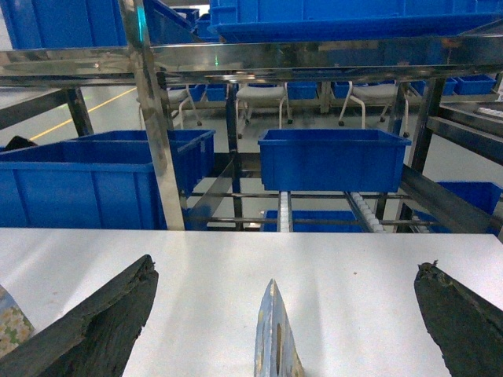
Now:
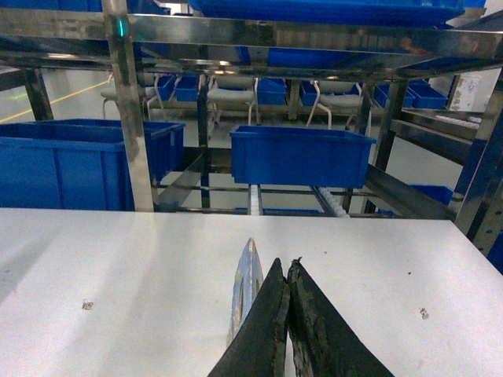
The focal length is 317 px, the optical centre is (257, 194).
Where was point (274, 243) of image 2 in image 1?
[302, 264]
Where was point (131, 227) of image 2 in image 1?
[163, 247]
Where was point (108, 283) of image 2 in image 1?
hidden
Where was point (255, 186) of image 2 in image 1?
[285, 193]
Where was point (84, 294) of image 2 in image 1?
hidden
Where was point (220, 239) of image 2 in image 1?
[248, 259]
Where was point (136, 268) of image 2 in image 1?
[168, 290]
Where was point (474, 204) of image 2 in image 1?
out of view
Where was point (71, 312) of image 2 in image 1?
hidden
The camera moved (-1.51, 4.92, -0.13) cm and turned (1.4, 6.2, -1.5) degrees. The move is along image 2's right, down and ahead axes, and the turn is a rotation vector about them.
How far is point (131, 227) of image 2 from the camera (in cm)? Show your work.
Same point in image 1: (163, 247)
Lens distortion: small
With the camera's turn undone = (163, 247) rotated by (-1.4, -6.2, 1.5) degrees = (122, 254)
Shift in y = 254 − 227 = 27 px
Pixels from centre = 254 − 194 = 60 px
Depth = (focal length × move down − pixels from centre × move ahead) ÷ shift = (317 × 4.92 − 60 × (-0.13)) ÷ 27 = (1559.64 − (-7.8)) ÷ 27 = 1567.44 ÷ 27 = 58.1 cm
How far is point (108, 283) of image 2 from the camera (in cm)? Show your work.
Same point in image 1: hidden, so can't triangulate
Depth ≈ 46.4 cm
